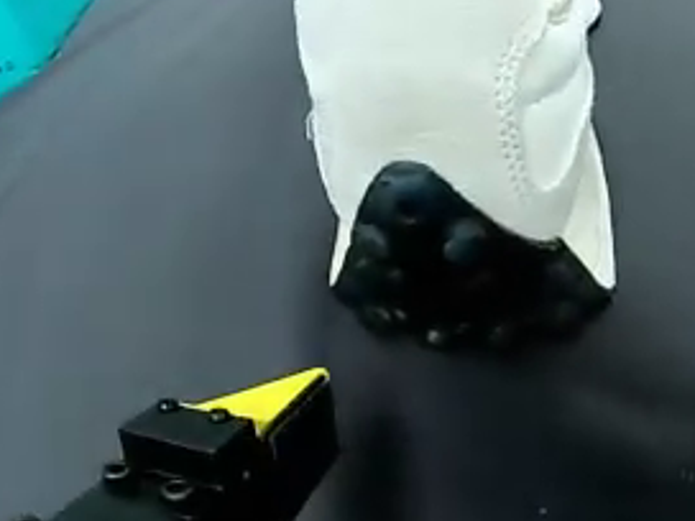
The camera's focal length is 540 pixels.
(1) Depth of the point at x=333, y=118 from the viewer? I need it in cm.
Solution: approx. 10 cm
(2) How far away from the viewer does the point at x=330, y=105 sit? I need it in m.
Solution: approx. 0.10 m
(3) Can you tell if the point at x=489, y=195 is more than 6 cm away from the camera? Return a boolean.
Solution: true
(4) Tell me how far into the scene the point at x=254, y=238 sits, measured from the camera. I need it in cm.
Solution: approx. 21 cm
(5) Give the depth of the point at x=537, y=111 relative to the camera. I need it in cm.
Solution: approx. 10 cm
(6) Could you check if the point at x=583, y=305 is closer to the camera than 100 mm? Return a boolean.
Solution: false
